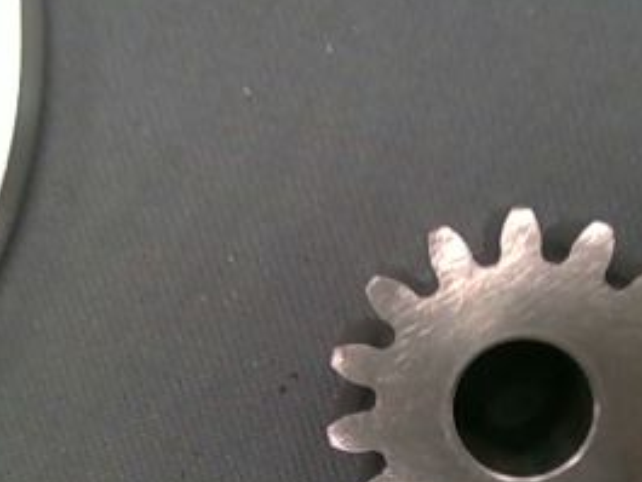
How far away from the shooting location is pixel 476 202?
123 mm

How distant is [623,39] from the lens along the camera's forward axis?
0.121 meters

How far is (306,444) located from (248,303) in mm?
20

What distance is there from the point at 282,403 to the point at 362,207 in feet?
0.093

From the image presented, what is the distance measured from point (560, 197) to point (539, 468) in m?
0.037

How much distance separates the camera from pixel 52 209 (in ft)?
0.417

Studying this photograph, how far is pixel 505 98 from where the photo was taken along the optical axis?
0.122m

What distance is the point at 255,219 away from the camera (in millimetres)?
125

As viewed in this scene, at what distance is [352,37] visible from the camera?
0.124m

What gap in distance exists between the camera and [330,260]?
12.4 cm

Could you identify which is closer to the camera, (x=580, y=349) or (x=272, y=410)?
(x=580, y=349)

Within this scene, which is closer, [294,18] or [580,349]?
[580,349]

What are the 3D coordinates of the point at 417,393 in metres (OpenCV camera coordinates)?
(0.011, 0.017, 0.100)

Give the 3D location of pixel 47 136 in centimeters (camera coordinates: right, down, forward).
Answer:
(-3.5, -1.3, 12.7)

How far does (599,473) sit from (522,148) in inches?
1.74

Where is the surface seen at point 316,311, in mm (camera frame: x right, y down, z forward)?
(-1, 10, 125)

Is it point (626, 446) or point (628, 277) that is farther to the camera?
point (628, 277)

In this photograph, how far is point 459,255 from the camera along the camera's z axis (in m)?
0.099

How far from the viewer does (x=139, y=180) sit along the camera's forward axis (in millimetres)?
126

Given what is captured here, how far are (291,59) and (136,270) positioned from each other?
0.112 ft

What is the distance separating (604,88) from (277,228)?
4.6 cm
